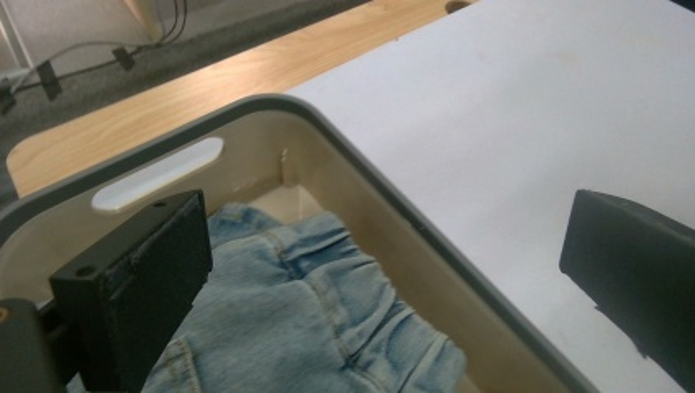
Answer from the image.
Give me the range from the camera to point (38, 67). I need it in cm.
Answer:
Point (38, 67) sits about 132.9 centimeters away.
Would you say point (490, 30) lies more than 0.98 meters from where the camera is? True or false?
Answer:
false
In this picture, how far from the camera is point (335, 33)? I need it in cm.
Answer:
45.0 centimeters from the camera.
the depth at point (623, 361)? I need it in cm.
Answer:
24.6 centimeters or so.
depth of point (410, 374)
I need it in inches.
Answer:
About 6.8 inches from the camera.
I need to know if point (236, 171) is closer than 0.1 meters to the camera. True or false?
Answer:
false
